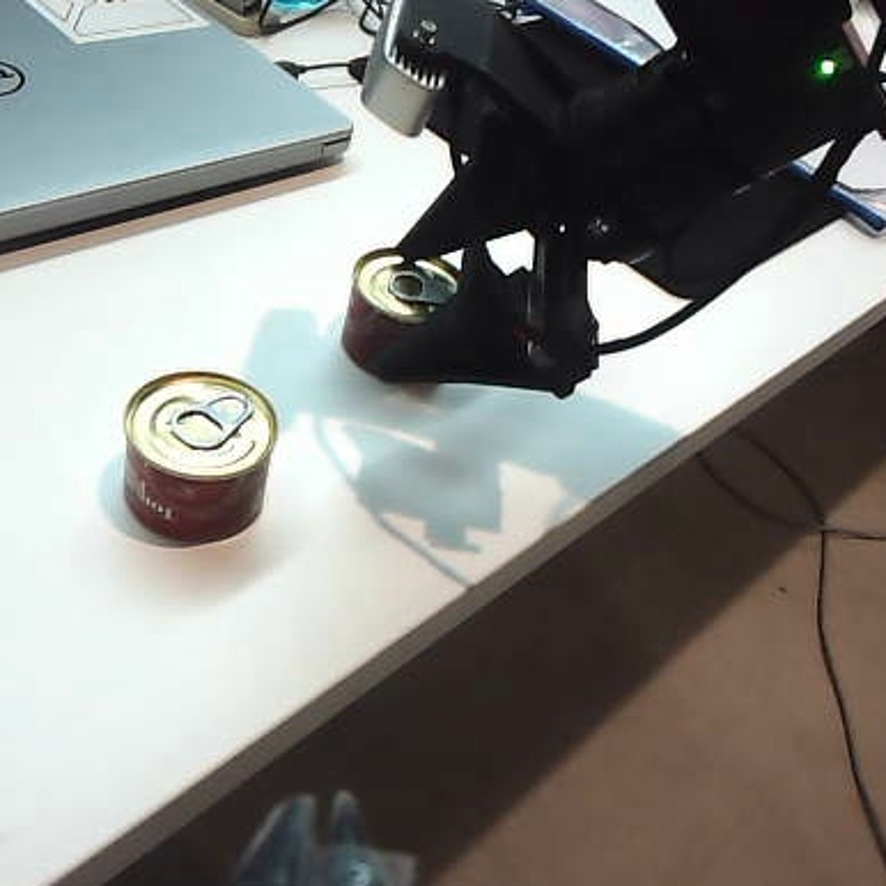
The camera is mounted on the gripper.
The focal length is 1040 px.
Would you mind estimating how wide the gold lid at pixel 200,423 is?
5.3 centimetres
